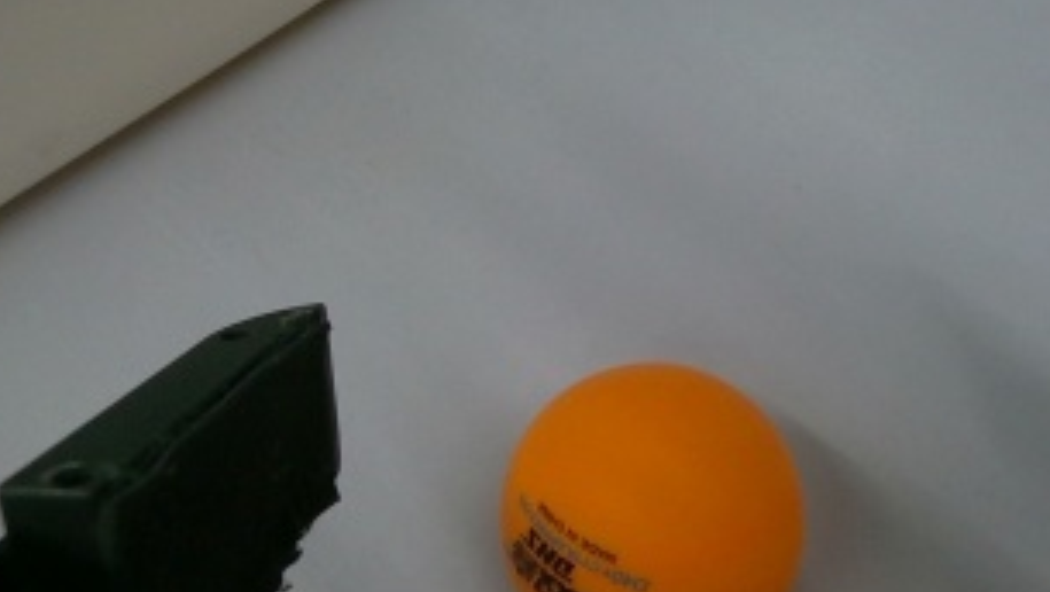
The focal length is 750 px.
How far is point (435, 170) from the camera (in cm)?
16.3
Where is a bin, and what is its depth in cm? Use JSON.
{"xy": [101, 18], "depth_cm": 14.3}
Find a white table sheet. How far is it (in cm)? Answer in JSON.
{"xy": [790, 122], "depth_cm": 16.4}
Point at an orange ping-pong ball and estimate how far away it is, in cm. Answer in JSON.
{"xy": [655, 518], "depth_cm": 8.4}
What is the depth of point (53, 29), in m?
0.14
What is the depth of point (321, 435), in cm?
8.1
